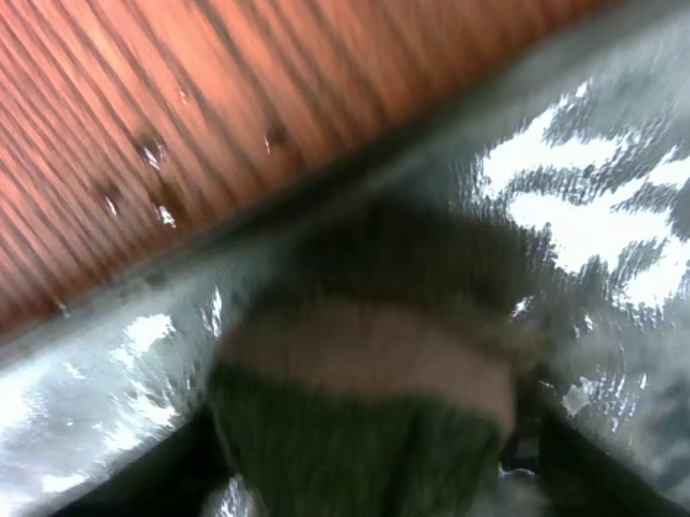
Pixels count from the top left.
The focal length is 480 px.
As far as I can tell, the point at (394,478) is seven centimetres from the camera.
The estimated distance from the point at (37,50) to the point at (463,450) is ten centimetres.
The distance between the lens and the point at (315,277) is eight centimetres.
Measured point to point, the point at (394,478) and the point at (588,404) are four centimetres apart.
The point at (588,404) is at a depth of nine centimetres.
